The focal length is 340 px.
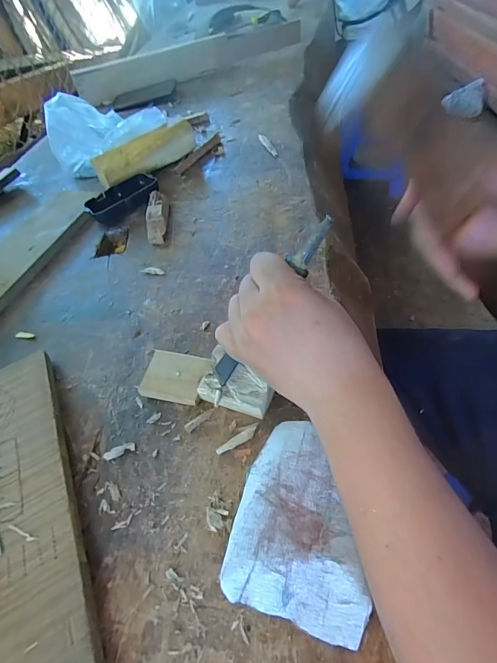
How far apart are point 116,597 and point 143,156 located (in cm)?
56.8

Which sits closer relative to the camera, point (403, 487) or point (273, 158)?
point (403, 487)

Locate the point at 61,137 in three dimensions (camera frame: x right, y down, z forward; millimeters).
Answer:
(-297, -307, 538)

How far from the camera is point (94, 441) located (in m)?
0.29

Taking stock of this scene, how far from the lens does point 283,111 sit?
679 millimetres

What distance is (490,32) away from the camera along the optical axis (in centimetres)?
172.8

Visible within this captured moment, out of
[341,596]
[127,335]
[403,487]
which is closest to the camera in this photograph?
[403,487]

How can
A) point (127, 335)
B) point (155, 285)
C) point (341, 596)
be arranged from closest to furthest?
point (341, 596) → point (127, 335) → point (155, 285)

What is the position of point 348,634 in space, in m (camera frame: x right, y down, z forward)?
(0.056, 0.171, 0.192)

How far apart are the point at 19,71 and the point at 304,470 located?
2.15m

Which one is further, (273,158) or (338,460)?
(273,158)

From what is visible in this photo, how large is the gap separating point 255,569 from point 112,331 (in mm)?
264

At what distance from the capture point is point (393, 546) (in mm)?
172

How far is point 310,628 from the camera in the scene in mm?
198

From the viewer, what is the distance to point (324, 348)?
0.708ft

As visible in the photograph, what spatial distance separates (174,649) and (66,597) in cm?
7.4

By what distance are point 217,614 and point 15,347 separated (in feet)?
1.06

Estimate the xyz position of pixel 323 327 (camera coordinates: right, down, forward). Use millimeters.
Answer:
(48, -3, 216)

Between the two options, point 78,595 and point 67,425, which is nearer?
point 78,595

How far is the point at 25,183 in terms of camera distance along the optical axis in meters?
0.62

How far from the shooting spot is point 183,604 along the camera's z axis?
0.701 ft

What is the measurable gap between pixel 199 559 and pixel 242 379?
12.9cm

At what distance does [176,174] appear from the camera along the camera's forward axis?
56.0 centimetres
